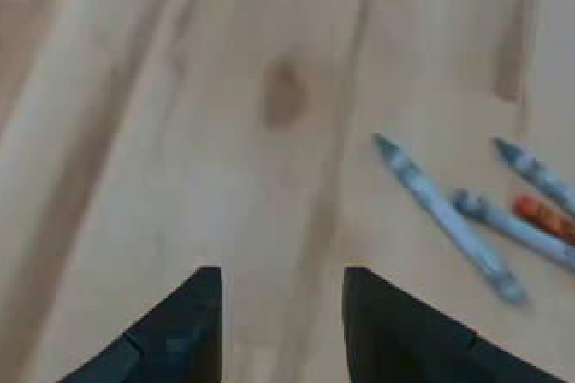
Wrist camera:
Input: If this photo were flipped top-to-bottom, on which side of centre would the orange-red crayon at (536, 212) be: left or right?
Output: Right.
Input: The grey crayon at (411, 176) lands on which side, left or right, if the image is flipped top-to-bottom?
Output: Right.
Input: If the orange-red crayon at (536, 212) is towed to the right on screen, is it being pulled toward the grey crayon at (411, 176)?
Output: No.
